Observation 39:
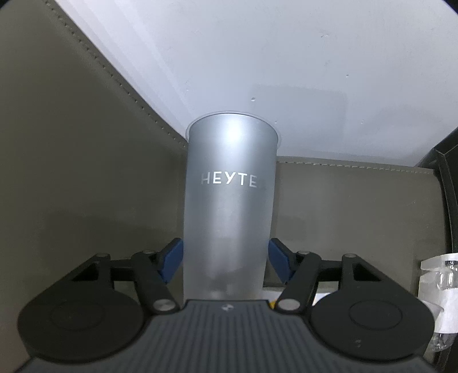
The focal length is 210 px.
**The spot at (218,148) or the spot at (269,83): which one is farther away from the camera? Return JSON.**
{"value": "spot at (269,83)"}

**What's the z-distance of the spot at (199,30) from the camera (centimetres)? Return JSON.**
{"value_cm": 12}

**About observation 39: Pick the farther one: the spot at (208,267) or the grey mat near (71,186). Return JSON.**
{"value": "spot at (208,267)"}

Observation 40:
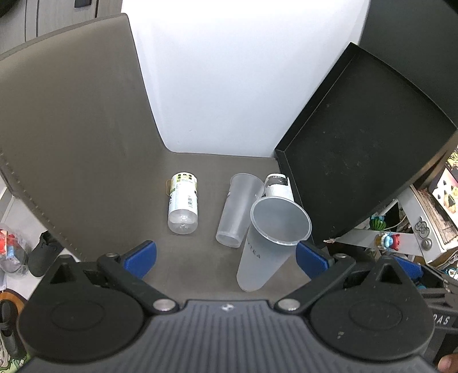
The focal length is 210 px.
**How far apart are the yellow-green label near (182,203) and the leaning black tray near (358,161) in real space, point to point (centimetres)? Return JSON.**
{"value_cm": 36}

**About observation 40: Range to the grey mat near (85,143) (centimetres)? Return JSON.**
{"value_cm": 21}

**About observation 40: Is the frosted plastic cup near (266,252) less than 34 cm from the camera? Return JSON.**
{"value": true}

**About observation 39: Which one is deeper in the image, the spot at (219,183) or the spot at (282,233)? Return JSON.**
{"value": "spot at (282,233)"}

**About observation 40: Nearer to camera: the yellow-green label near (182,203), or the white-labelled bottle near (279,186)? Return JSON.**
{"value": "yellow-green label"}

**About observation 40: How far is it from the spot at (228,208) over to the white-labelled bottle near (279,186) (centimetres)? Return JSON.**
{"value_cm": 14}

